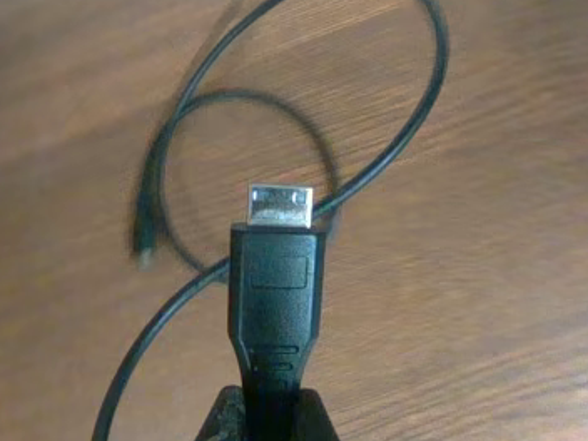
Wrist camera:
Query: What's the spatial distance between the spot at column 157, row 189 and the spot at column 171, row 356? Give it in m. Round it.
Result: 0.12 metres
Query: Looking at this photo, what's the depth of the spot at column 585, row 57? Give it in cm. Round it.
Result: 34 centimetres
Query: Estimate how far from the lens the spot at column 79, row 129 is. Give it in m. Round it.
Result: 0.40 metres
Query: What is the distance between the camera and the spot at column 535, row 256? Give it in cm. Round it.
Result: 33 centimetres
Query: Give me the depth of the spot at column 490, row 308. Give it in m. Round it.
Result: 0.33 metres
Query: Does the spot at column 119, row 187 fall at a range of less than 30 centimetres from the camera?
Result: no
